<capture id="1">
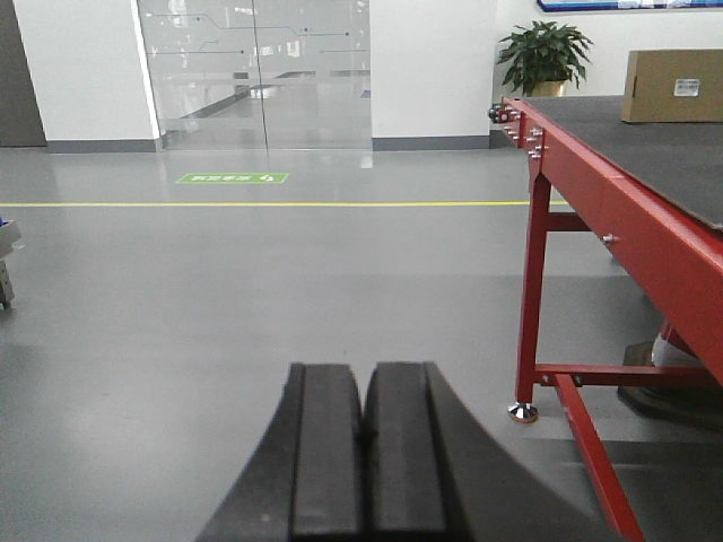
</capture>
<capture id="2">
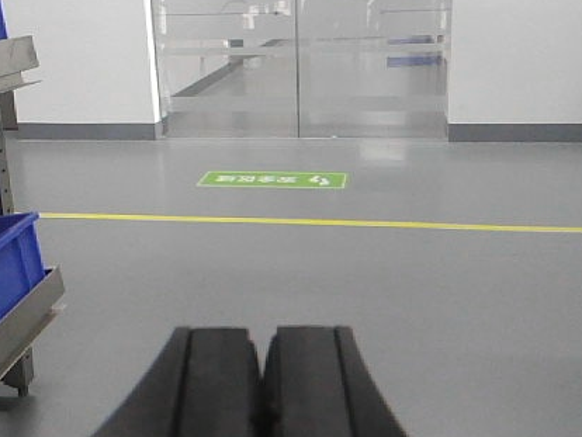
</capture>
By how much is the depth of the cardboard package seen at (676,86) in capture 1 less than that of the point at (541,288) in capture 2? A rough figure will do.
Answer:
1.0 meters
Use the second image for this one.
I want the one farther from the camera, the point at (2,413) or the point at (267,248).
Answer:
the point at (267,248)
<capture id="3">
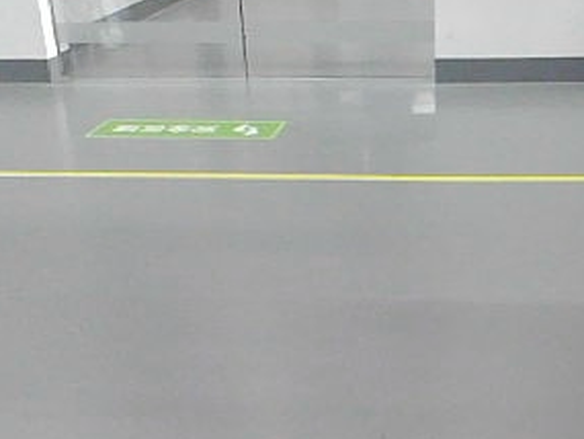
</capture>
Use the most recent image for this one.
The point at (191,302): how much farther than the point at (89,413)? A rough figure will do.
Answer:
0.4 meters
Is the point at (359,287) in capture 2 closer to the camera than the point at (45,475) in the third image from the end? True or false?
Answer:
false
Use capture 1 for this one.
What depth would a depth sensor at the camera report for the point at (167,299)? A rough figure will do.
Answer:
2.2 meters
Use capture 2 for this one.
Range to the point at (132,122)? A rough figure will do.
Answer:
4.2 meters
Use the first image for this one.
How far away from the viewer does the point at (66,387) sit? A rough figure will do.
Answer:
1.7 meters
